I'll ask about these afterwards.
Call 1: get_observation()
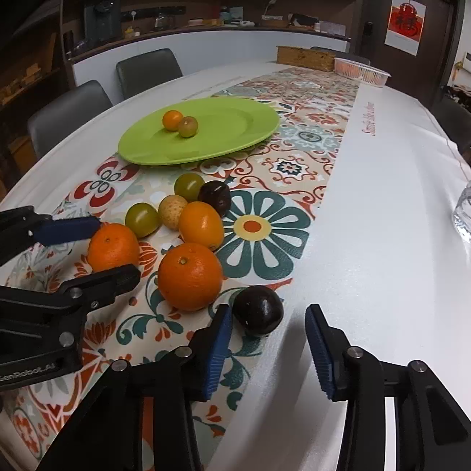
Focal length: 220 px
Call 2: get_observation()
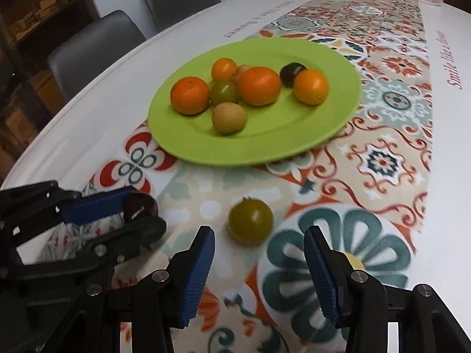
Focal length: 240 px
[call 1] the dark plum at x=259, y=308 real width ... 2.5 cm
